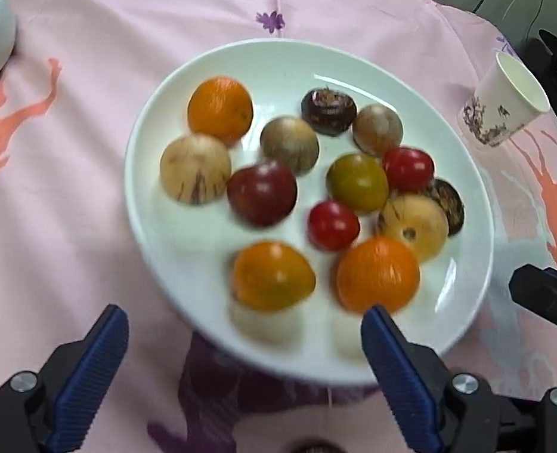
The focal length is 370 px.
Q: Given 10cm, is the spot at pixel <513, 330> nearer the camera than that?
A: No.
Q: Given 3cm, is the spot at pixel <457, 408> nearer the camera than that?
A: No.
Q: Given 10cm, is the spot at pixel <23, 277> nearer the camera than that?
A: No.
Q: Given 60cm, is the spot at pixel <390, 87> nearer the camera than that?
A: Yes.
